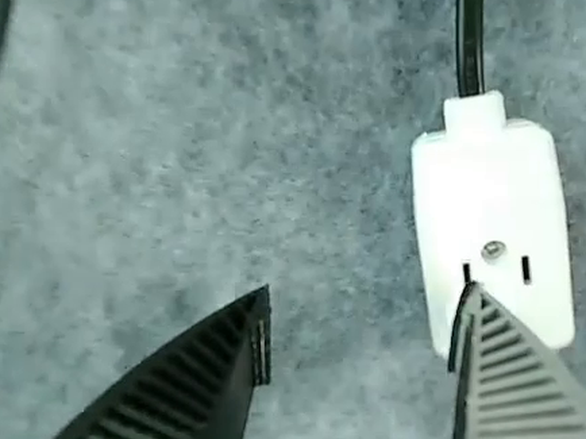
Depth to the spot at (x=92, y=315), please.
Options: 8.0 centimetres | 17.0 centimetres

17.0 centimetres

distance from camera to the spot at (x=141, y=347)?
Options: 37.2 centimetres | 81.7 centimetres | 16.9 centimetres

16.9 centimetres

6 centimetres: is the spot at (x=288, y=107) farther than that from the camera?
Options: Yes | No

Yes

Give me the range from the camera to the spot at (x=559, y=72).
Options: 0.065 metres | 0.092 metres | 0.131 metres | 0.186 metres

0.131 metres

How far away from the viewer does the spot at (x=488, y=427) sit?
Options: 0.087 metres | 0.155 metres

0.087 metres

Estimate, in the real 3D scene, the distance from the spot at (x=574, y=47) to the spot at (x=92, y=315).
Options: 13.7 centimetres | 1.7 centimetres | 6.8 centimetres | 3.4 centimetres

13.7 centimetres

